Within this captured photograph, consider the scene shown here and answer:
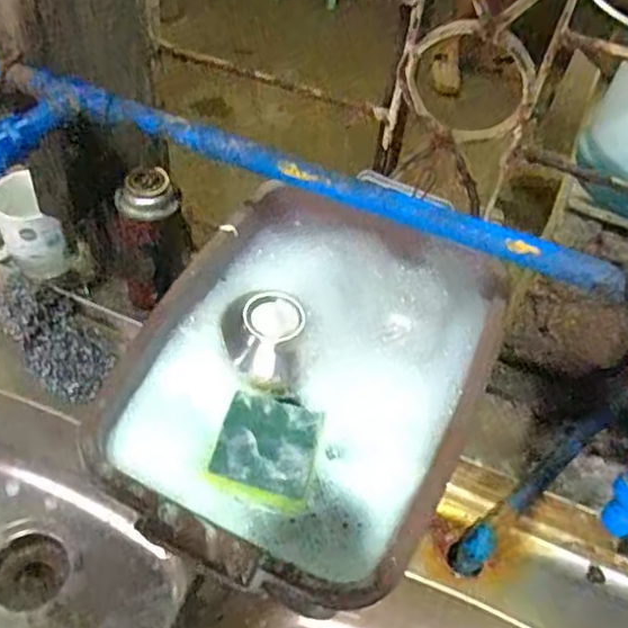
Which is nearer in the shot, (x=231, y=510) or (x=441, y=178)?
(x=231, y=510)

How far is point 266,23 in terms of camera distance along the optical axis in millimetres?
621

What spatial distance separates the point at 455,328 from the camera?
537mm

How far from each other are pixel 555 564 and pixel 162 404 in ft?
1.299

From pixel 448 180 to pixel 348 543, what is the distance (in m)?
0.362

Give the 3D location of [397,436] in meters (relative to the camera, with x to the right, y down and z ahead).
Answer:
(0.063, 0.091, 0.506)

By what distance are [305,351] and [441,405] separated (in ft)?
0.371

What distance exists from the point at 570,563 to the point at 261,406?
0.343 m

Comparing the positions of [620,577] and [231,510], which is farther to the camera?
[620,577]

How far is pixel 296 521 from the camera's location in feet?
1.552

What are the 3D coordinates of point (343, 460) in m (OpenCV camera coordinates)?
(0.022, 0.111, 0.509)

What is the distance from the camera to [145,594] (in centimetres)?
70.3

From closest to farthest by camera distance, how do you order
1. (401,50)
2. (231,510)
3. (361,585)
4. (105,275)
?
(361,585)
(231,510)
(401,50)
(105,275)

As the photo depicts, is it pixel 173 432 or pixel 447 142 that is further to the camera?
pixel 447 142

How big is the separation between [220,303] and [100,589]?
0.366 metres

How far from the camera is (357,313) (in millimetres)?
557

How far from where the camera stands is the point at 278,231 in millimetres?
591

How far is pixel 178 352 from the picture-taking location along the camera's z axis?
0.537 meters

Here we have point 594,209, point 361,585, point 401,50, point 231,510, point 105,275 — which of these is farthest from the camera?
point 105,275

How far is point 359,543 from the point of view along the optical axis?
1.544 feet

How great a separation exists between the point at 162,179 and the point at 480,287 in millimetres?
320

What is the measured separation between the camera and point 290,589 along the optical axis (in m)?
0.413

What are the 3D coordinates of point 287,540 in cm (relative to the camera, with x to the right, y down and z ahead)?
(-1.8, 15.6, 46.4)
